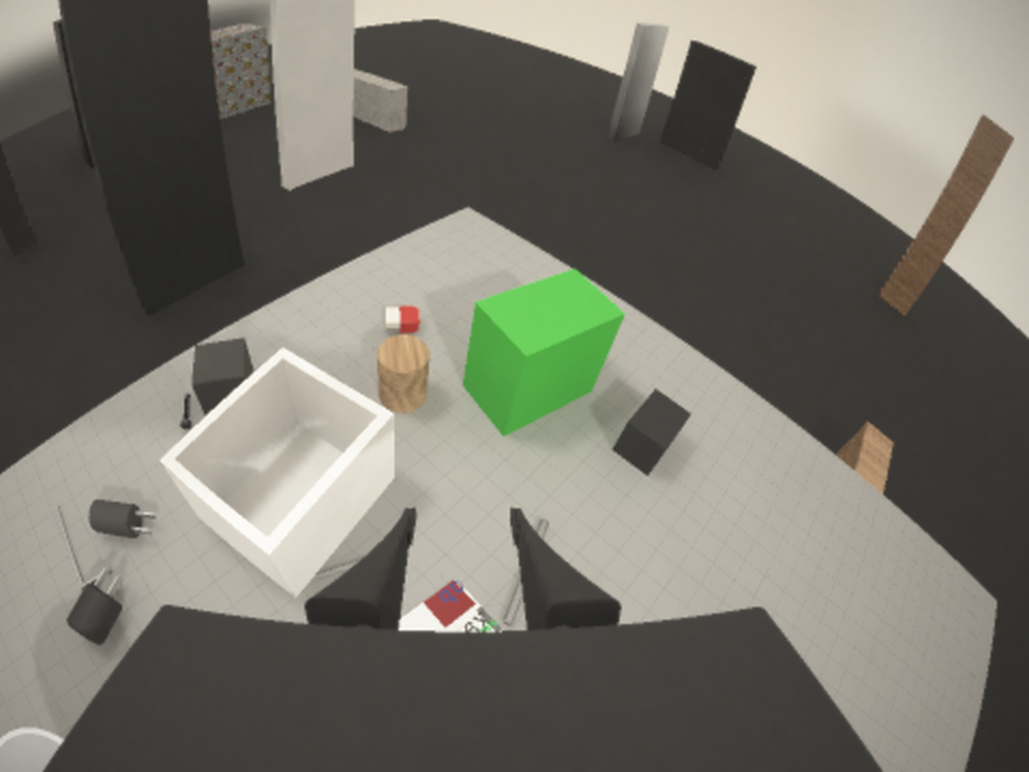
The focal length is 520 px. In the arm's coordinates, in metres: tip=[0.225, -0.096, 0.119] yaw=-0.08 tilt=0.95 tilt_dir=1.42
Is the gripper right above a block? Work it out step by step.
Block: at (539, 348)
Going straight down, the gripper lands at: (432, 645)
Error right in the image ≈ 0.061 m
Error up in the image ≈ 0.178 m
Image right, in the arm's axes = (cos(yaw), sin(yaw)) = (cos(-0.08), sin(-0.08)) = (0.997, -0.080)
Image up, in the arm's axes = (-sin(yaw), cos(yaw)) = (0.080, 0.997)
Move = error right × image right + error up × image up = 0.061 × (0.997, -0.080) + 0.178 × (0.080, 0.997) = (0.075, 0.173) m
New position = tip + move = (0.225, -0.096) + (0.075, 0.173) = (0.300, 0.077) m
Length of the move = √(0.075² + 0.173²) = 0.189 m
Lined up (within 0.02 m)? 0.189 ≥ 0.02, so no
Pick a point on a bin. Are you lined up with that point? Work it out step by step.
Bin: at (281, 462)
Going straight down, the gripper lands at: (432, 645)
Error right in the image ≈ -0.121 m
Error up in the image ≈ 0.129 m
Image right, in the arm's axes = (cos(yaw), sin(yaw)) = (cos(-0.08), sin(-0.08)) = (0.997, -0.080)
Image up, in the arm's axes = (-sin(yaw), cos(yaw)) = (0.080, 0.997)
Move = error right × image right + error up × image up = -0.121 × (0.997, -0.080) + 0.129 × (0.080, 0.997) = (-0.110, 0.138) m
New position = tip + move = (0.225, -0.096) + (-0.110, 0.138) = (0.115, 0.042) m
Length of the move = √((-0.110)² + 0.138²) = 0.176 m
Lined up (within 0.02 m)? 0.176 ≥ 0.02, so no
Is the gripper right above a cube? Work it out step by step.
Cube: at (219, 372)
Going straight down, the gripper lands at: (432, 645)
Error right in the image ≈ -0.177 m
Error up in the image ≈ 0.179 m
Image right, in the arm's axes = (cos(yaw), sin(yaw)) = (cos(-0.08), sin(-0.08)) = (0.997, -0.080)
Image up, in the arm's axes = (-sin(yaw), cos(yaw)) = (0.080, 0.997)
Move = error right × image right + error up × image up = -0.177 × (0.997, -0.080) + 0.179 × (0.080, 0.997) = (-0.162, 0.193) m
New position = tip + move = (0.225, -0.096) + (-0.162, 0.193) = (0.063, 0.097) m
Length of the move = √((-0.162)² + 0.193²) = 0.252 m
Lined up (within 0.02 m)? 0.252 ≥ 0.02, so no
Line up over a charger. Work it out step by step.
Charger: at (118, 517)
Going straight down, the gripper lands at: (432, 645)
Error right in the image ≈ -0.229 m
Error up in the image ≈ 0.054 m
Image right, in the arm's axes = (cos(yaw), sin(yaw)) = (cos(-0.08), sin(-0.08)) = (0.997, -0.080)
Image up, in the arm's axes = (-sin(yaw), cos(yaw)) = (0.080, 0.997)
Move = error right × image right + error up × image up = -0.229 × (0.997, -0.080) + 0.054 × (0.080, 0.997) = (-0.224, 0.072) m
New position = tip + move = (0.225, -0.096) + (-0.224, 0.072) = (0.001, -0.024) m
Length of the move = √((-0.224)² + 0.072²) = 0.235 m
Lined up already (within 0.02 m)? 0.235 ≥ 0.02, so no
